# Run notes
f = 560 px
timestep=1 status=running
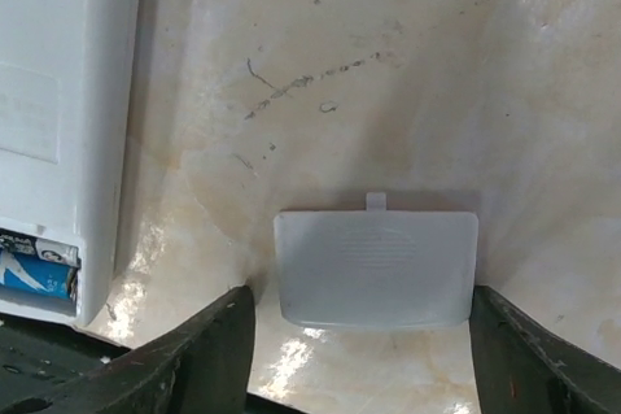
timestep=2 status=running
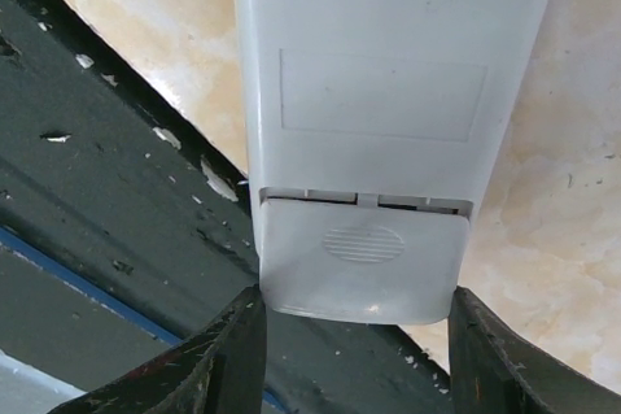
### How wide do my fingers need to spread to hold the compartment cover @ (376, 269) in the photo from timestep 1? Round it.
5 cm

